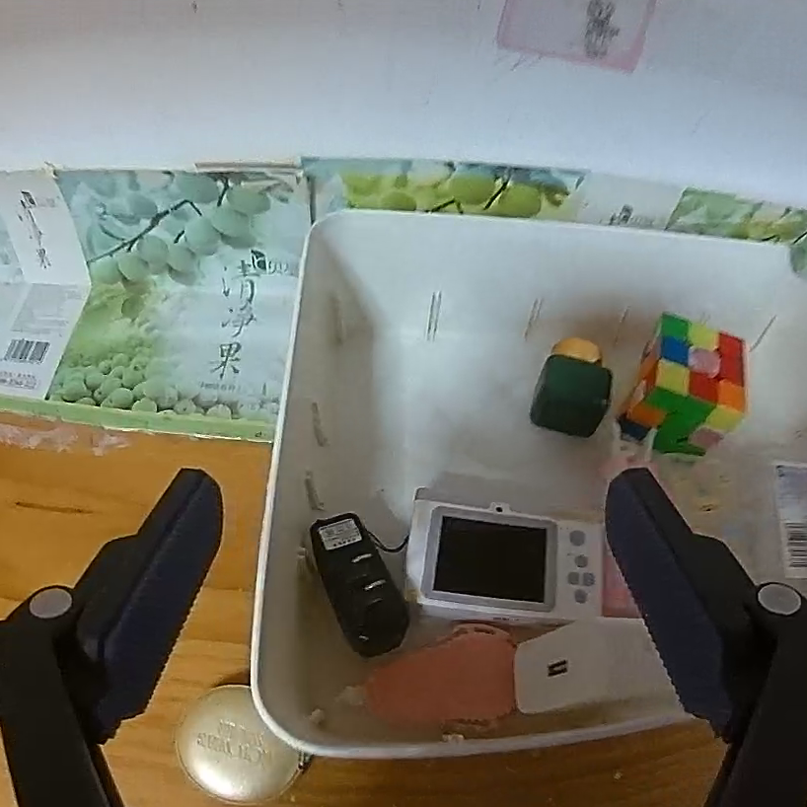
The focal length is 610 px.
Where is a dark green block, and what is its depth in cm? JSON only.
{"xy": [573, 390], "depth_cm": 30.2}
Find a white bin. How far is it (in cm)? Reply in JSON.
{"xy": [425, 328], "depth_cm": 36.2}
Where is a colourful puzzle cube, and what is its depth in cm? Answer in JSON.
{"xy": [689, 395], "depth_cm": 28.0}
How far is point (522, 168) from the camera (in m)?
0.317
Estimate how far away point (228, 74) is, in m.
0.276
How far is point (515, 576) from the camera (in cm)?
24.4
